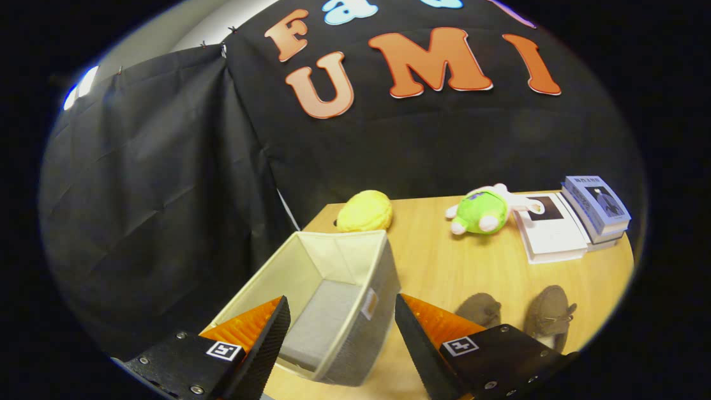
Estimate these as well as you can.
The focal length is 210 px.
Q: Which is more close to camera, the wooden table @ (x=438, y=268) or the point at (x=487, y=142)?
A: The wooden table @ (x=438, y=268) is closest.
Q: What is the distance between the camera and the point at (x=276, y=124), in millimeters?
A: Maybe 892 mm.
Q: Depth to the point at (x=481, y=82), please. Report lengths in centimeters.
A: About 48.3 cm.
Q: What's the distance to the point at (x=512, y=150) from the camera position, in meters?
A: Depth: 0.559 m.
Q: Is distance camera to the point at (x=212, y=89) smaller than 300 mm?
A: nope
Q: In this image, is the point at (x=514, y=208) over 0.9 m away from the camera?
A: nope
